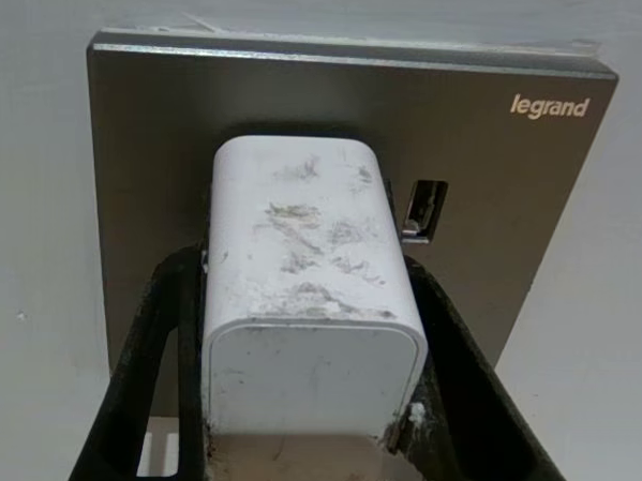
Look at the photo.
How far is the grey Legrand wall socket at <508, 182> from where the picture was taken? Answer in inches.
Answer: Roughly 5.1 inches.
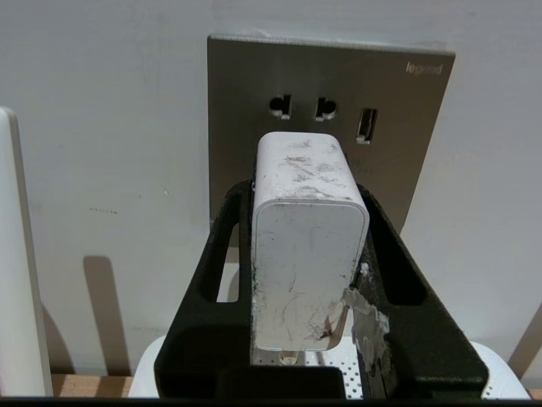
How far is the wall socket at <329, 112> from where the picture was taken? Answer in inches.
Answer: Roughly 5.3 inches.
